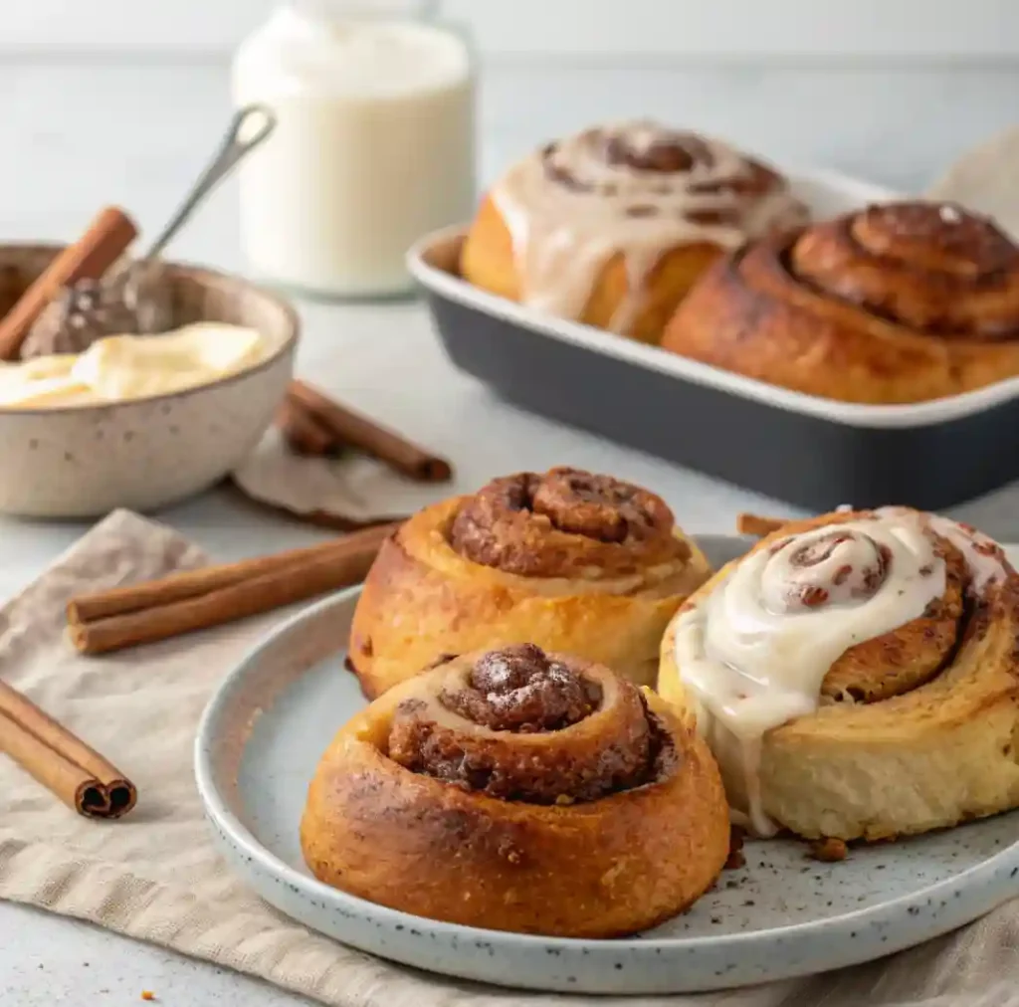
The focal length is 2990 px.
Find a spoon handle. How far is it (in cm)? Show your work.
Location: (218, 168)
Edge pixels: (142, 266), (267, 107)
Size in pixels = √((267 - 142)² + (266 - 107)²) = 202 px
Real size ≈ 6.4 cm
Depth = focal length · real size / size in pixels = 2990 · 6.4 / 202 = 94.7 cm
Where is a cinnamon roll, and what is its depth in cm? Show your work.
Location: (517, 800)
Edge pixels: (309, 788), (725, 809)
Size in pixels = √((725 - 309)² + (809 - 788)²) = 417 px
Real size ≈ 8.7 cm
Depth = focal length · real size / size in pixels = 2990 · 8.7 / 417 = 62.4 cm
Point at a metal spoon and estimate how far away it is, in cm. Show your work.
Location: (137, 277)
Edge pixels: (26, 358), (272, 113)
Size in pixels = √((272 - 26)² + (358 - 113)²) = 347 px
Real size ≈ 10.4 cm
Depth = focal length · real size / size in pixels = 2990 · 10.4 / 347 = 89.6 cm
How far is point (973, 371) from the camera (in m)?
0.84
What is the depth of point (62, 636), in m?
0.77
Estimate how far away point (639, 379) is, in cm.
86.9
